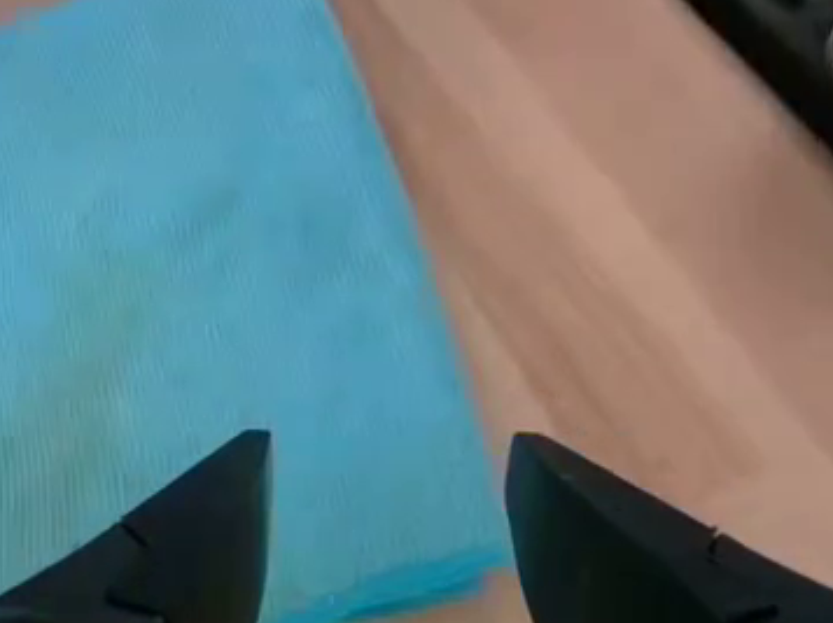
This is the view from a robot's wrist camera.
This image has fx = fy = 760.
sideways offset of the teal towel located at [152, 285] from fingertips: 5.8 centimetres left
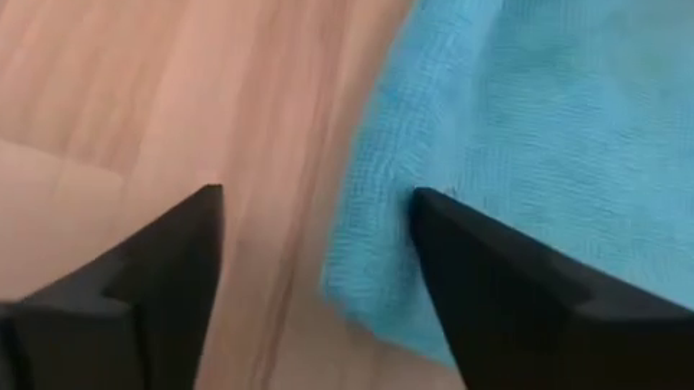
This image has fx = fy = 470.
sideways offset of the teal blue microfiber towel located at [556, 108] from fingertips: 6.9 centimetres right
